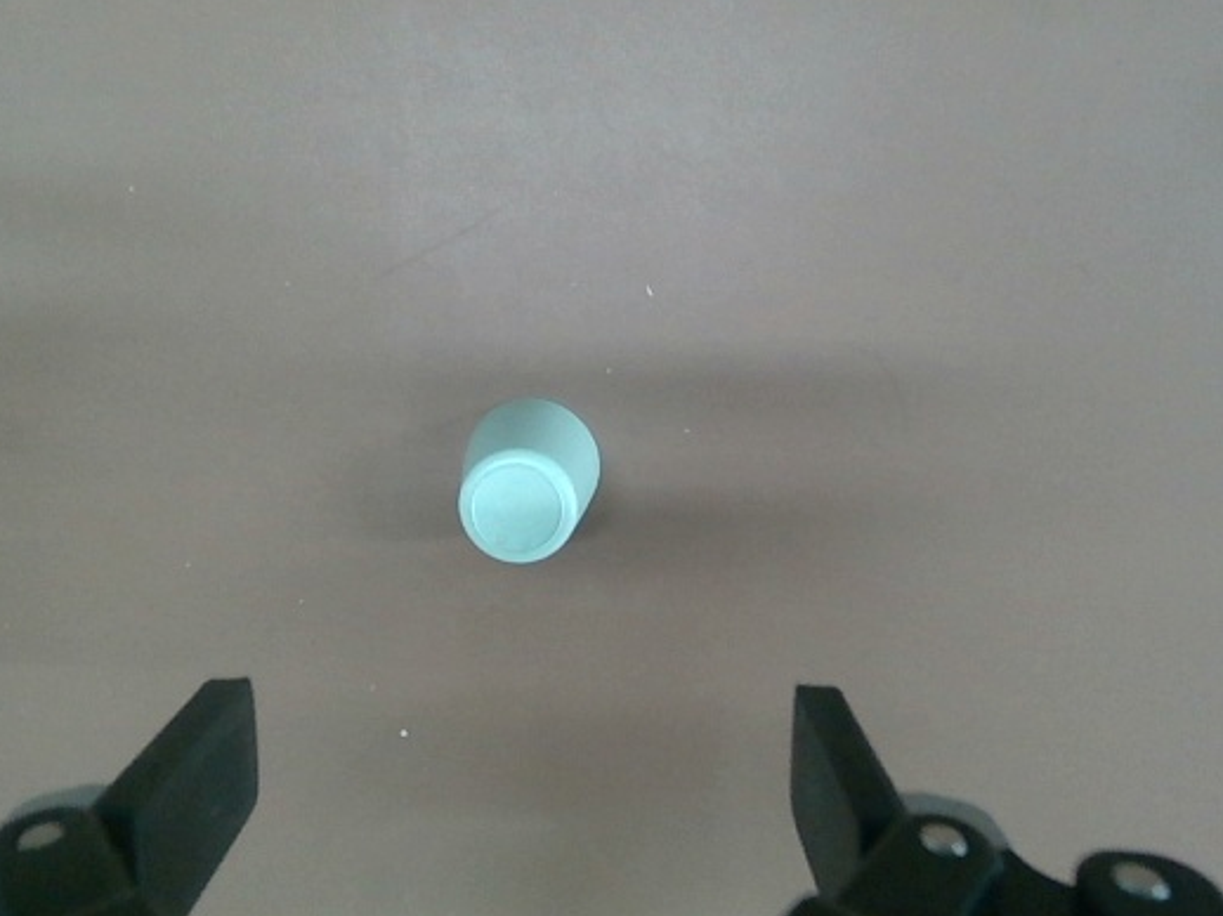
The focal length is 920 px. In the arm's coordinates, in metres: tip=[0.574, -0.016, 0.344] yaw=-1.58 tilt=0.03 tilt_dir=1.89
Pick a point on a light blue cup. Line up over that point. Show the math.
Light blue cup: pixel (532, 454)
Spot straight below the gripper: (586, 403)
Error right in the image ≈ -0.023 m
Error up in the image ≈ -0.011 m
Image right, in the arm's axes = (cos(yaw), sin(yaw)) = (cos(-1.58), sin(-1.58)) = (-0.009, -1.000)
Image up, in the arm's axes = (-sin(yaw), cos(yaw)) = (1.000, -0.009)
Move = error right * image right + error up * image up = -0.023 * (-0.009, -1.000) + (-0.011) * (1.000, -0.009) = (-0.011, 0.023) m
New position = tip + move = (0.574, -0.016) + (-0.011, 0.023) = (0.563, 0.007) m
Distance to move = sqrt((-0.011)^2 + 0.023^2) = 0.025 m
Already lined up (within 0.02 m)? 0.025 >= 0.02, so no
